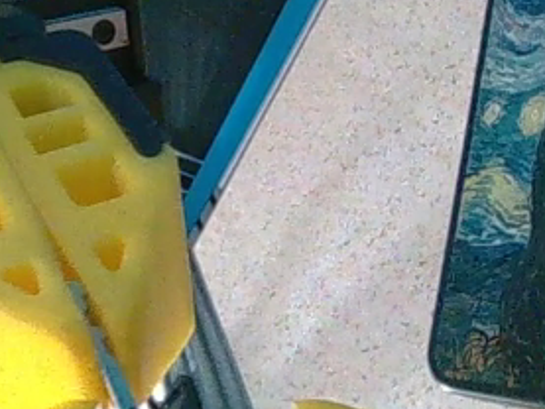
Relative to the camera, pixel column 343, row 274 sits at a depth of 20 in.
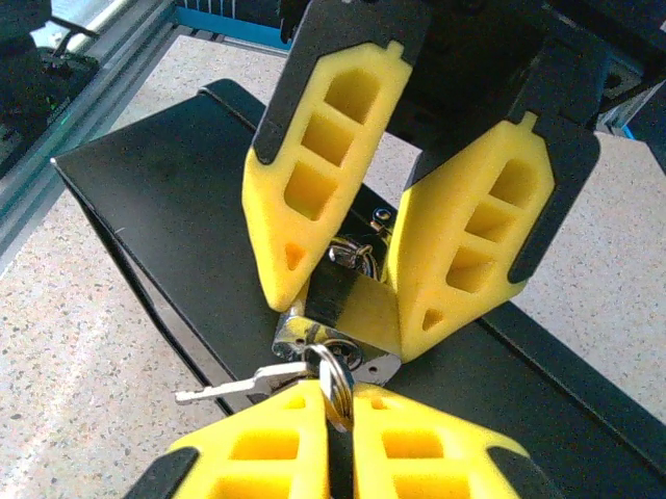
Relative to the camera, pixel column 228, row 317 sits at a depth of 5 in.
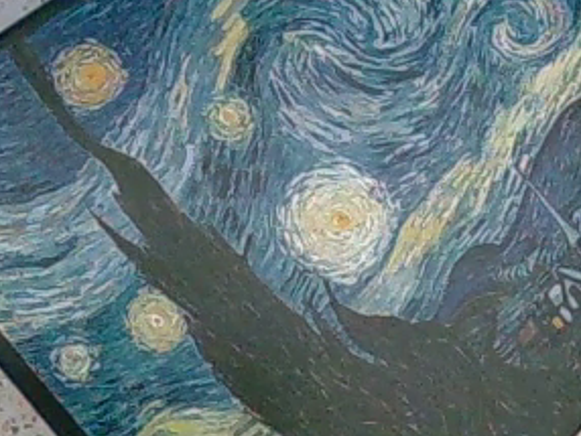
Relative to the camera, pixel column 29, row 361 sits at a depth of 7 in.
